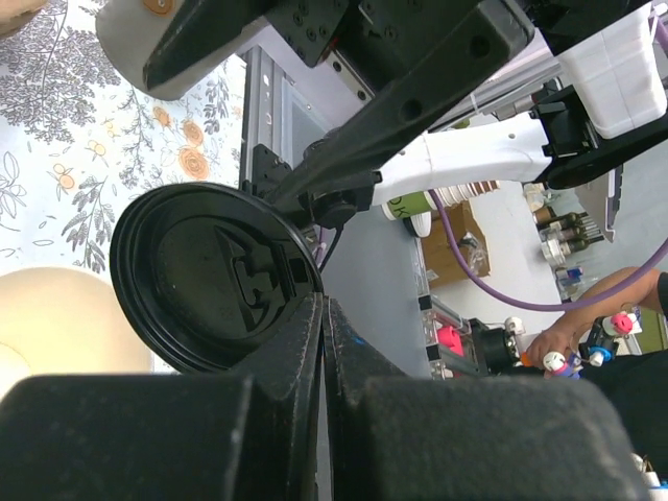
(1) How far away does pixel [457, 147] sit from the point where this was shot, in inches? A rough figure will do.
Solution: I'd say 17in.
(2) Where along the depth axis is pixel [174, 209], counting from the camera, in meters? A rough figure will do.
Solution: 0.16m, roughly.
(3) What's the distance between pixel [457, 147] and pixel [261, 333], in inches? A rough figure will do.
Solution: I'd say 13in.
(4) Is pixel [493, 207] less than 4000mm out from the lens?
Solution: yes
